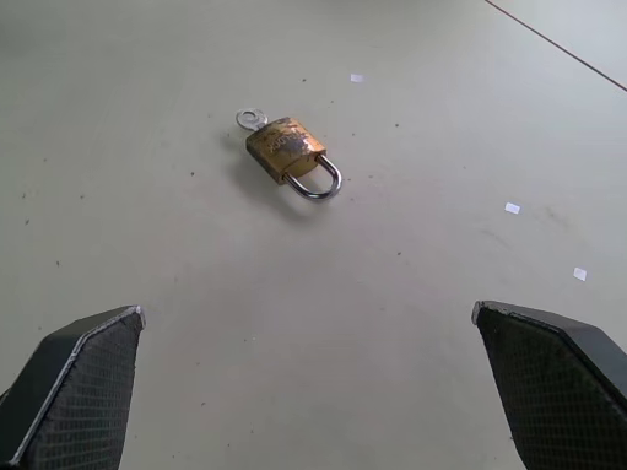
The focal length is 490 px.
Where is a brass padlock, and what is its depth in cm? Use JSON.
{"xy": [282, 146], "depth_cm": 20.0}
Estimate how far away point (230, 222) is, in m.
0.19
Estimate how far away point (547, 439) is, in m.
0.08
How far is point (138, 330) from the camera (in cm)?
10.1
